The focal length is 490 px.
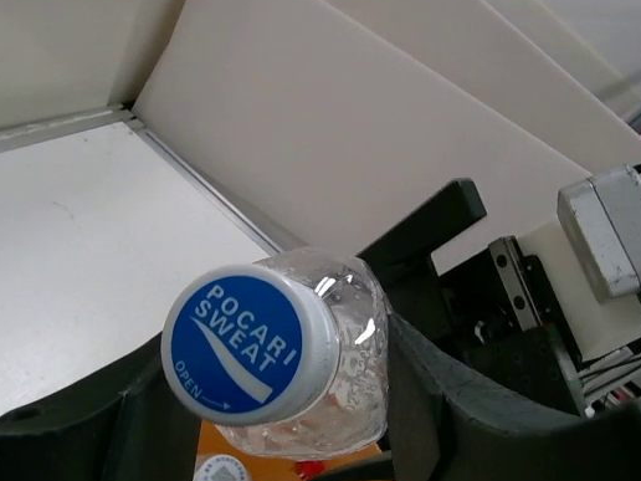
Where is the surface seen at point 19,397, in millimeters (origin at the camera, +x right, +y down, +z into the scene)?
(-341, 177, 531)

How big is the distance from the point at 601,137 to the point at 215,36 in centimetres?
69.9

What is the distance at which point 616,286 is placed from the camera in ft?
0.537

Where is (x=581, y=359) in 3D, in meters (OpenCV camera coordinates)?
(0.109, 0.050, 0.200)

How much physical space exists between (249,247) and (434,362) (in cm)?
84.4

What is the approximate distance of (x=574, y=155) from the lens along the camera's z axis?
802 mm

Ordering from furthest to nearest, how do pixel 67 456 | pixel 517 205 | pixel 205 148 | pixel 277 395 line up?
pixel 205 148 → pixel 517 205 → pixel 277 395 → pixel 67 456

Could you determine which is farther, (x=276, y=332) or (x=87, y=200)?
(x=87, y=200)

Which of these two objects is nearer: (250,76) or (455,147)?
(455,147)

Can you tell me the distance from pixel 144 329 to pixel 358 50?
22.78 inches

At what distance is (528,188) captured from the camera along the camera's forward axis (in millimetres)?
829

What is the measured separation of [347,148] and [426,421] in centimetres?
84.9

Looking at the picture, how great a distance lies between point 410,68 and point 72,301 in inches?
25.23

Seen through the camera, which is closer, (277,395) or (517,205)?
(277,395)

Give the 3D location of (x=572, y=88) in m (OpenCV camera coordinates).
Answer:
(0.398, -0.239, 0.782)

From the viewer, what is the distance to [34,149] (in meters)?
0.785

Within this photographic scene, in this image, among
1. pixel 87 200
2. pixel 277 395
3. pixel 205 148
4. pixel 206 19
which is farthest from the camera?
pixel 205 148

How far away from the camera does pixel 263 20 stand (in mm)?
890

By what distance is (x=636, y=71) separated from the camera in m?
1.765

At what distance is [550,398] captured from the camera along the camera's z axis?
195 millimetres

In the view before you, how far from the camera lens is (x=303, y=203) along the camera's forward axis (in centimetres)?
98.0

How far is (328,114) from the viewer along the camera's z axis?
903mm

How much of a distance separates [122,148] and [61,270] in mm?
320
